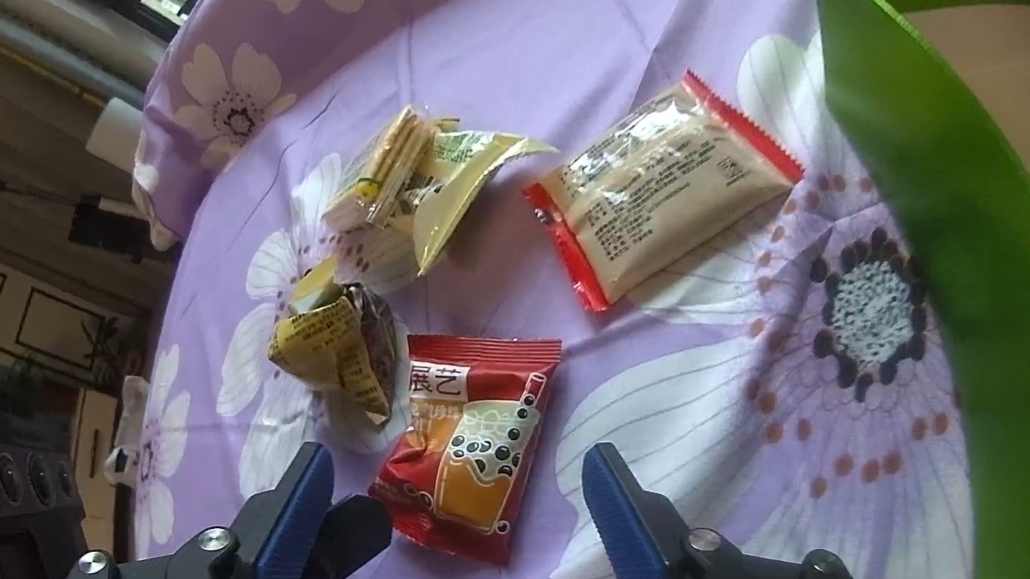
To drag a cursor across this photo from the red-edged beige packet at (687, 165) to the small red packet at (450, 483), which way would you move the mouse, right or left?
Left
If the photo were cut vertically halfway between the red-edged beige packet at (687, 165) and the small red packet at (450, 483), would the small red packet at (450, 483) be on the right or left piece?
Left
